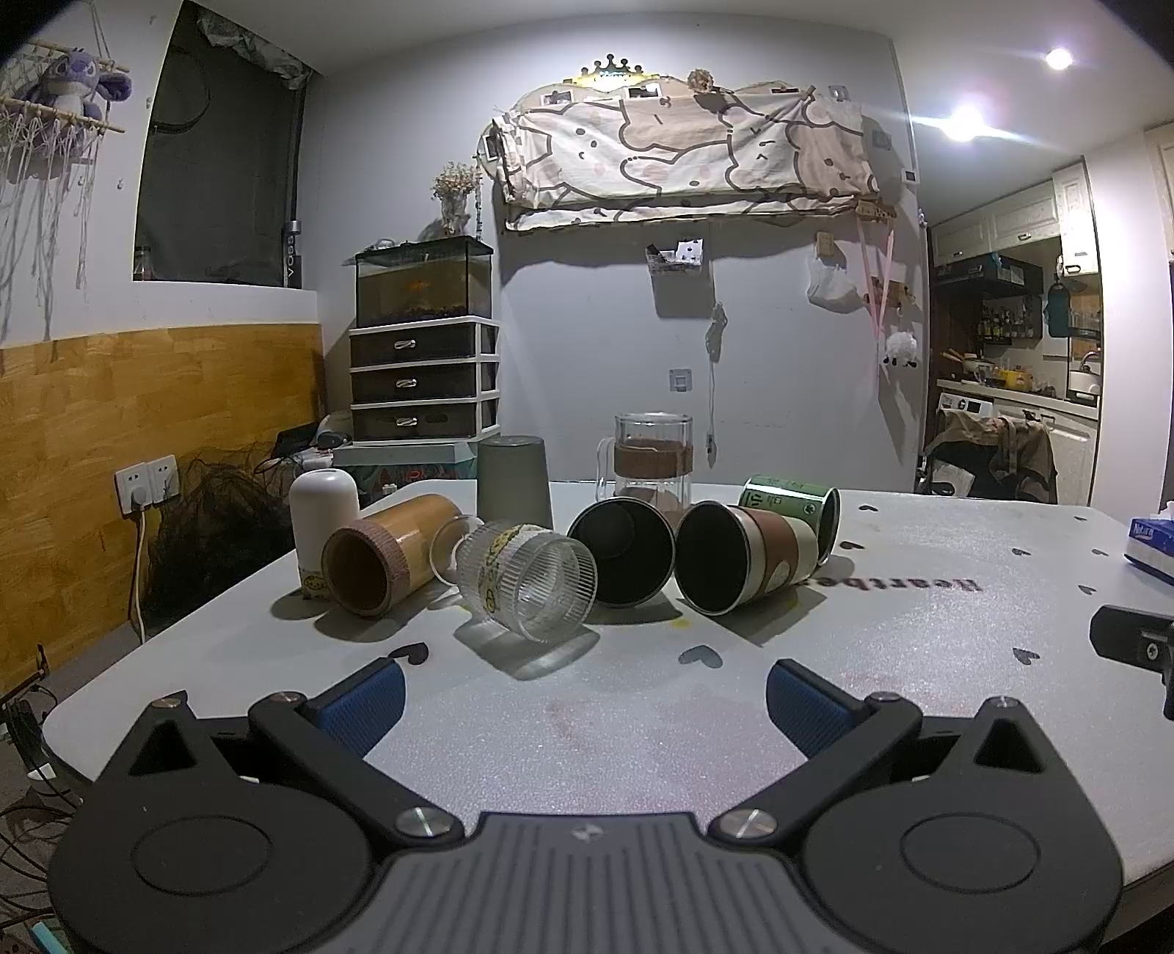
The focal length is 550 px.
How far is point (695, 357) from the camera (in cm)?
129.2
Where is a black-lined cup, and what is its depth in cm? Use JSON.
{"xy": [622, 551], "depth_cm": 41.8}
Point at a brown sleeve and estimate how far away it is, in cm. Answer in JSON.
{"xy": [777, 550], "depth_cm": 38.2}
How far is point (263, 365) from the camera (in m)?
1.17
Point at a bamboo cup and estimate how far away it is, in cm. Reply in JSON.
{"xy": [388, 557], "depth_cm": 37.1}
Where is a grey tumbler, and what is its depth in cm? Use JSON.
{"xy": [513, 478], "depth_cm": 46.9}
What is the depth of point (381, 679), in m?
0.12
